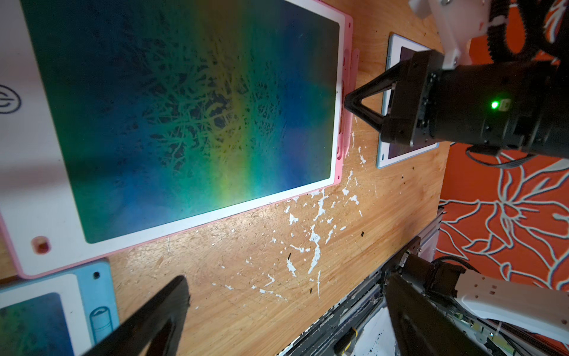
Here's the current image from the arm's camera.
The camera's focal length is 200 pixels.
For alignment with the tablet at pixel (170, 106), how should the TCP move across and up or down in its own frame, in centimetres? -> Left 8.2 centimetres; up 6.4 centimetres.
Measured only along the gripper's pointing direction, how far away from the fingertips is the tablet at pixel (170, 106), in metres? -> 0.083 metres.
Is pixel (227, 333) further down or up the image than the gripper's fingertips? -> Down.
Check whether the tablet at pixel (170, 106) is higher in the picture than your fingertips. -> Yes.
